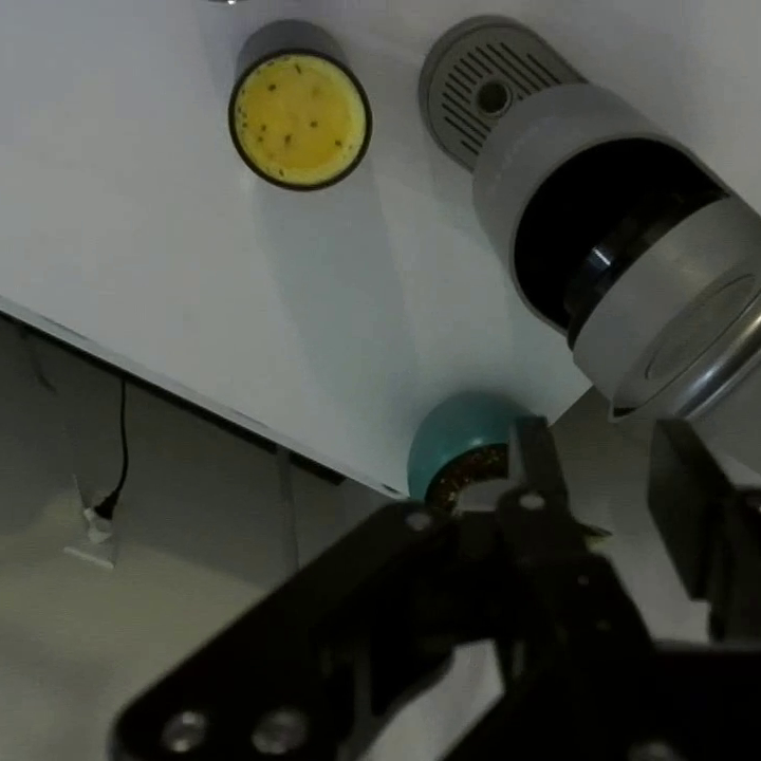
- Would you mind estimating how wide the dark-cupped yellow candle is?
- 3.4 in
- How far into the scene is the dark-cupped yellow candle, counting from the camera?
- 19.7 in
